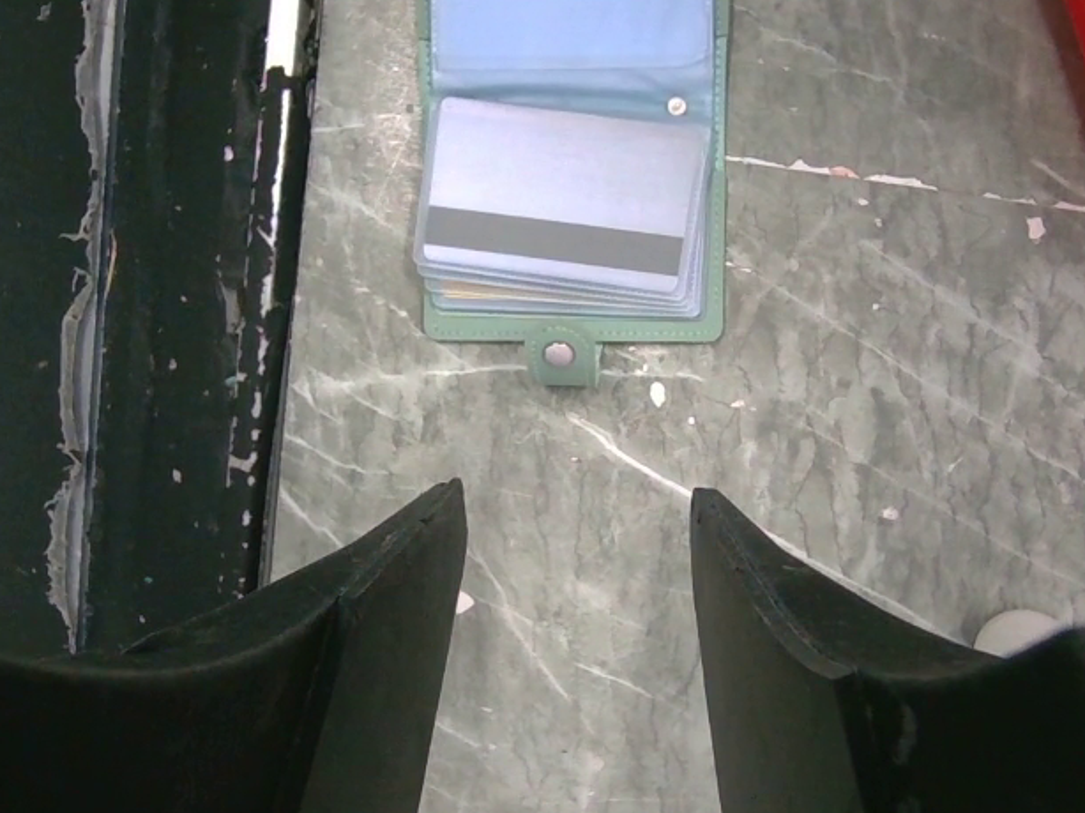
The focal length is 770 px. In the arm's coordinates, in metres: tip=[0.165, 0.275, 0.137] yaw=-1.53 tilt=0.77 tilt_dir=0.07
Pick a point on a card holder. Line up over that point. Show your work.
Card holder: at (580, 50)
Going straight down, the gripper lands at: (599, 424)
Error right in the picture ≈ -0.006 m
Error up in the picture ≈ 0.126 m
Picture right, in the arm's axes = (cos(yaw), sin(yaw)) = (cos(-1.53), sin(-1.53)) = (0.041, -0.999)
Picture up, in the arm's axes = (-sin(yaw), cos(yaw)) = (0.999, 0.041)
Move = error right × picture right + error up × picture up = -0.006 × (0.041, -0.999) + 0.126 × (0.999, 0.041) = (0.126, 0.011) m
Goal = tip + move = (0.165, 0.275) + (0.126, 0.011) = (0.291, 0.286) m
Length of the move = √(0.126² + 0.011²) = 0.126 m
Lined up before the move (within 0.02 m)? 0.126 ≥ 0.02, so no
